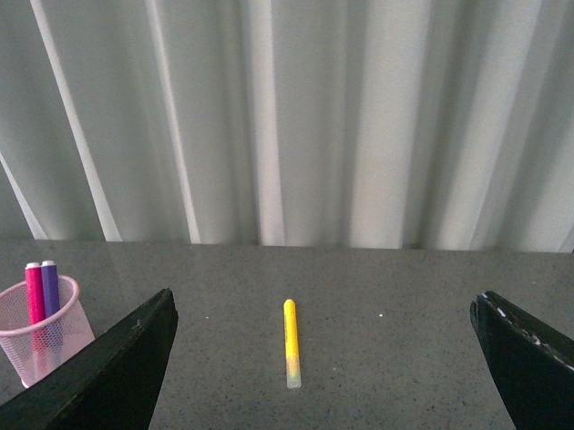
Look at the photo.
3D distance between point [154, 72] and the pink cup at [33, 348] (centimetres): 40.5
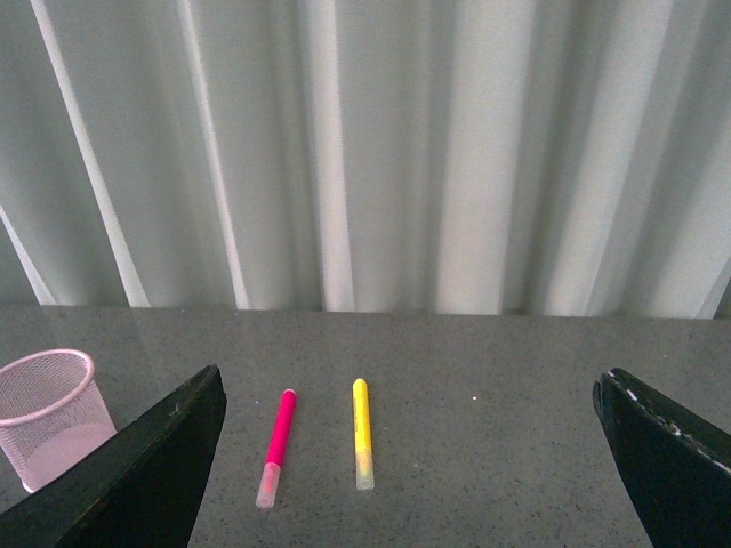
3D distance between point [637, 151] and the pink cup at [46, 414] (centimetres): 64.1
